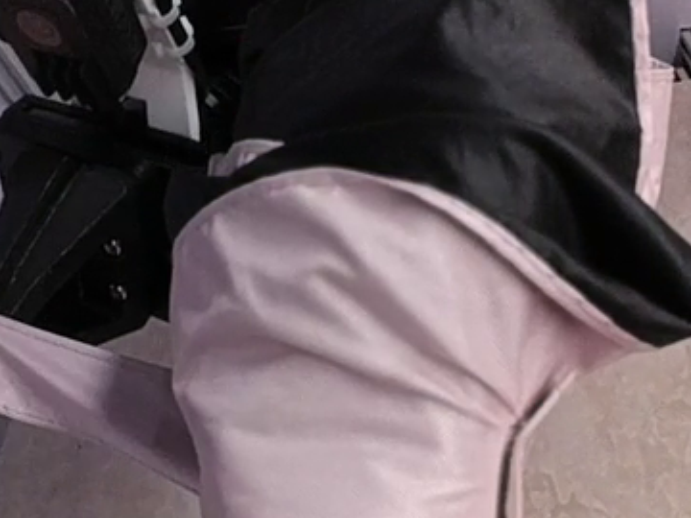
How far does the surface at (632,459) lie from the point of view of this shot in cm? approx. 39.1cm
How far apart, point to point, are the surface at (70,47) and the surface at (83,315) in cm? approx. 9.2cm
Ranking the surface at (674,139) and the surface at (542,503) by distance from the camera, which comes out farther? the surface at (674,139)
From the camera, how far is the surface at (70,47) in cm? approx. 16.5cm
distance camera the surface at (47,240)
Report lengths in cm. approx. 19.0cm
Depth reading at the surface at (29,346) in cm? approx. 16.8cm
